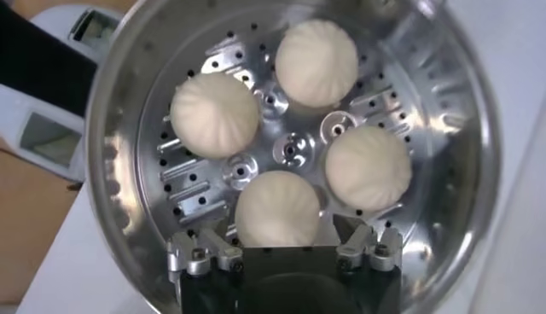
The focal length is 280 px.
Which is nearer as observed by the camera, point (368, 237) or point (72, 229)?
point (368, 237)

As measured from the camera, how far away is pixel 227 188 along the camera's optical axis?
0.259 meters

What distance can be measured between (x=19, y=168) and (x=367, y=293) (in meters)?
1.410

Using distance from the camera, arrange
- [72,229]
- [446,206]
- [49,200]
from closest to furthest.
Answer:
1. [446,206]
2. [72,229]
3. [49,200]

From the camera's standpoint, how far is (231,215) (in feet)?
0.841

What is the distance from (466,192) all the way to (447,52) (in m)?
0.109

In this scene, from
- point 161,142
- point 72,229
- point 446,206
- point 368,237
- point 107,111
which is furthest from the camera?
point 72,229

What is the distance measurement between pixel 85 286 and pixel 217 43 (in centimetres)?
37.1

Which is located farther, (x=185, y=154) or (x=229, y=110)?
(x=185, y=154)

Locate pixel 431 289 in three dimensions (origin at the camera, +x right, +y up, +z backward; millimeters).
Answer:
(107, -87, -191)

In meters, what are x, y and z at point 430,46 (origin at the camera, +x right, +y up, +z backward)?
(0.128, 0.095, -0.229)

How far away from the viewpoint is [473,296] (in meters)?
0.422

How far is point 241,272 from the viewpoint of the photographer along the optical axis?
15.1cm

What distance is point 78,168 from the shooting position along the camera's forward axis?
0.877 m

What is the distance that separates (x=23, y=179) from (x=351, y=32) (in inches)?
52.99

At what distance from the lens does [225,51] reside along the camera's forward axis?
0.266m

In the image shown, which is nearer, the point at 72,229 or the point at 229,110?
the point at 229,110

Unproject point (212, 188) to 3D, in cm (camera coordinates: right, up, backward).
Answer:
(-5.7, -2.4, -25.8)

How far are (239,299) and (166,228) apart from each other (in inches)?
5.68

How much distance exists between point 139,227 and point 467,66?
28.0cm

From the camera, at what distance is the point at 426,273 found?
0.206m

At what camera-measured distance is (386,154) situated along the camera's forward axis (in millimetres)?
221

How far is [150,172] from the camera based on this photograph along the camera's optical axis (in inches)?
9.94
